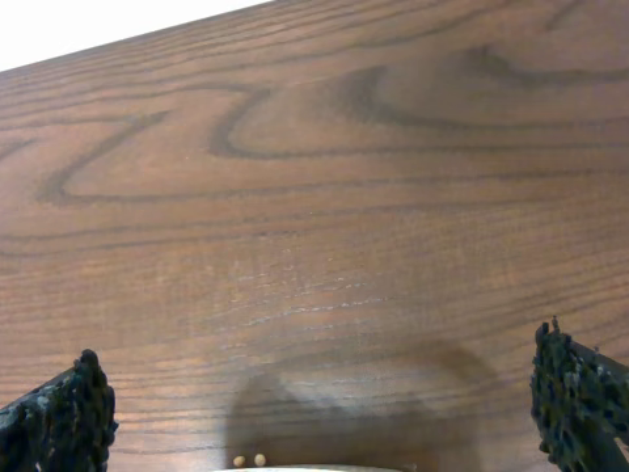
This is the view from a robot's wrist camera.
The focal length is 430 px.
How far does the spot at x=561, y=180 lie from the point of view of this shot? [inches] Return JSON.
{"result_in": 9.4}
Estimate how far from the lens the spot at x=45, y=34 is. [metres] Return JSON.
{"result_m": 0.311}
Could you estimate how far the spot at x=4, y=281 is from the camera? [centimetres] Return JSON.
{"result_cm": 31.1}
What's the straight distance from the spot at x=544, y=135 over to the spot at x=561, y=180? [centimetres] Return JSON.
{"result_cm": 2.7}
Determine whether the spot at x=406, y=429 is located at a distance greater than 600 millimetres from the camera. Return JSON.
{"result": false}
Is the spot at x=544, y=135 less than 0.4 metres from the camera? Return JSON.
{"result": true}
